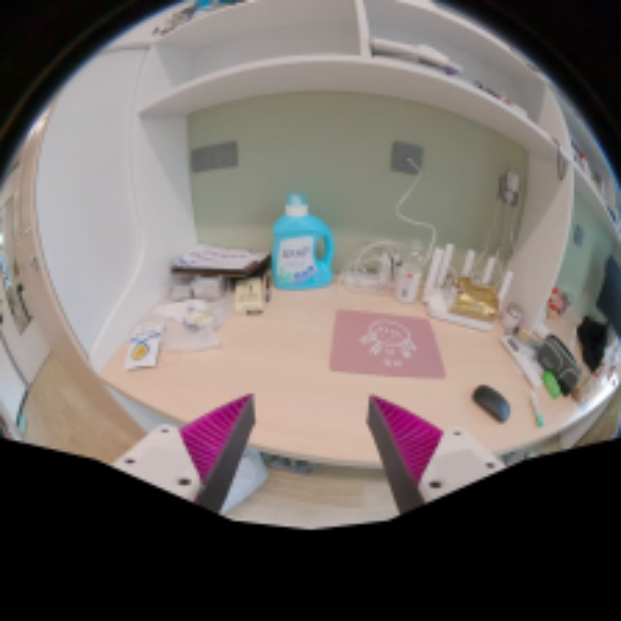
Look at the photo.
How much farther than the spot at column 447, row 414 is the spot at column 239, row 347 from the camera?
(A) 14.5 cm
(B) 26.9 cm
(A)
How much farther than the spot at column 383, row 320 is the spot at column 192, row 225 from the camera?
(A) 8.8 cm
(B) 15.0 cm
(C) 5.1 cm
(B)
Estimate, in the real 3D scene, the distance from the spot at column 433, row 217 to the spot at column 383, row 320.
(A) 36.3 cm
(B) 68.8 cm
(A)
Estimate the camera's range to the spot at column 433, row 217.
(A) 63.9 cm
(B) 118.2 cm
(A)
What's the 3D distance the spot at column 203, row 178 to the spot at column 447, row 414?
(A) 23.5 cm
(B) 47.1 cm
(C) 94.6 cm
(C)
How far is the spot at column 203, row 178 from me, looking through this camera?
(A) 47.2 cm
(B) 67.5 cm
(B)
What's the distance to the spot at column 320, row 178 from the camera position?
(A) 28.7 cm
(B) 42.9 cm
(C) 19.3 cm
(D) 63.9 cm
(D)
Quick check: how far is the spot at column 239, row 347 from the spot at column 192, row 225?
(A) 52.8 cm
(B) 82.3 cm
(A)
